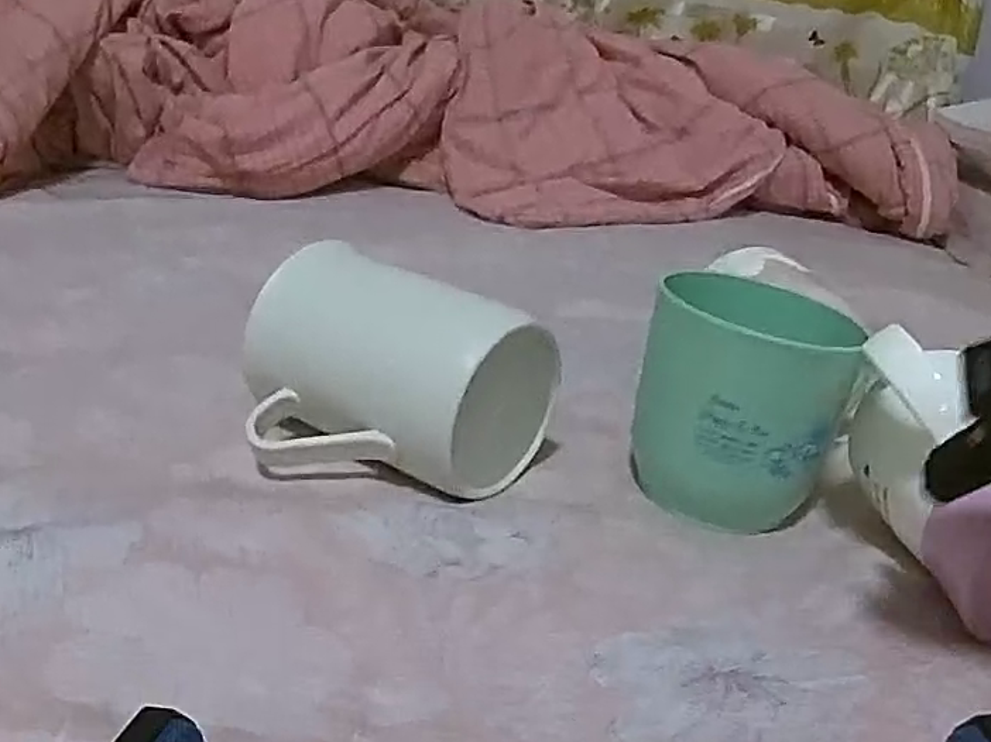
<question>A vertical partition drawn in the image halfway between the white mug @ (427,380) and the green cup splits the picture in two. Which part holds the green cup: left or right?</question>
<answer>Right</answer>
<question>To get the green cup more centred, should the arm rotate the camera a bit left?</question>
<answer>No</answer>
